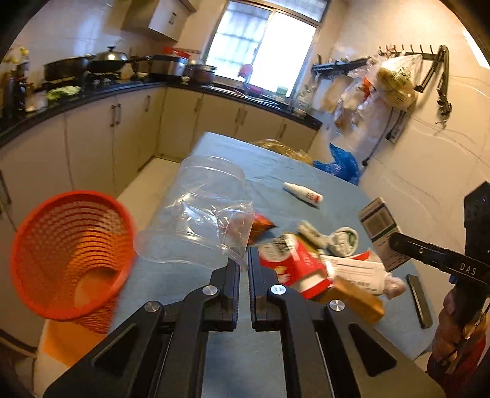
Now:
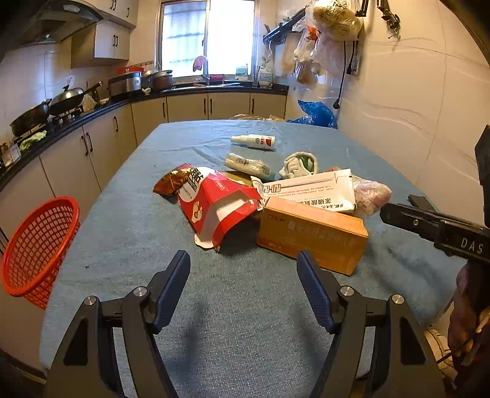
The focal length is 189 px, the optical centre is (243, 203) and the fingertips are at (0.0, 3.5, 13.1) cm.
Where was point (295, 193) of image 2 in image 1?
[346, 272]
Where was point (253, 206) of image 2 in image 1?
[327, 283]
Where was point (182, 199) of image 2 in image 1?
[263, 255]
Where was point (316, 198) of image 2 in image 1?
[360, 280]
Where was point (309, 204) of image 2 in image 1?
[355, 283]
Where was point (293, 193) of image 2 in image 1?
[345, 271]
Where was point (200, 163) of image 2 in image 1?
[260, 206]
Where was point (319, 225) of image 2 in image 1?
[362, 303]
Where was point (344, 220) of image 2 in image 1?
[375, 301]
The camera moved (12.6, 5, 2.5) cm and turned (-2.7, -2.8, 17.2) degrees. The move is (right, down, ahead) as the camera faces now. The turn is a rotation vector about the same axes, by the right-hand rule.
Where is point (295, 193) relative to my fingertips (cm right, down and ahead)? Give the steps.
In image 1: (346, 272)
Lens distortion: too large to triangulate
Estimated depth ~ 20.1 cm
Right of the camera ~ 5.7 cm
Down from the camera ~ -1.1 cm
Offset = (right, down, depth) - fingertips = (5.7, -1.1, 20.1) - (0.0, 3.5, 13.1) = (5.7, -4.6, 7.0) cm
Is that point where the fingertips would close? no
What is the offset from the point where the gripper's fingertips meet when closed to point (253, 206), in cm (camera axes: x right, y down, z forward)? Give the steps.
In image 1: (327, 283)
Lens distortion: too large to triangulate
Estimated depth ~ 17.3 cm
Right of the camera = (x - centre x) * depth / focal length = (253 - 243) * 17.3 / 189 = 0.9 cm
Down from the camera = (y - centre y) * depth / focal length = (206 - 203) * 17.3 / 189 = 0.3 cm
Offset = (right, down, depth) - fingertips = (0.9, 0.3, 17.3) - (0.0, 3.5, 13.1) = (0.9, -3.2, 4.2) cm
Is that point where the fingertips would close? no
